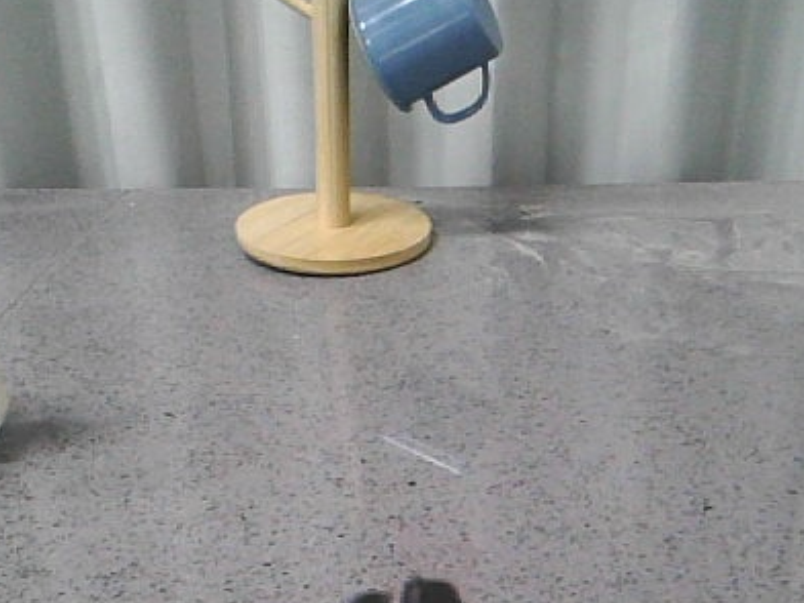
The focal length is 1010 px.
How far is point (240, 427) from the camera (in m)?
0.450
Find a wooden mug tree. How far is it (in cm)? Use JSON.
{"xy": [333, 228], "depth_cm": 64.9}
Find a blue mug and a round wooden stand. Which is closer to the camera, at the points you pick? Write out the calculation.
Blue mug: at (425, 25), depth ≈ 56.3 cm
Round wooden stand: at (279, 230), depth ≈ 64.7 cm
Compare the depths: 56.3 < 64.7
Closer to the camera: blue mug
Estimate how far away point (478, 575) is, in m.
0.354
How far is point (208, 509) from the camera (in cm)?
39.3
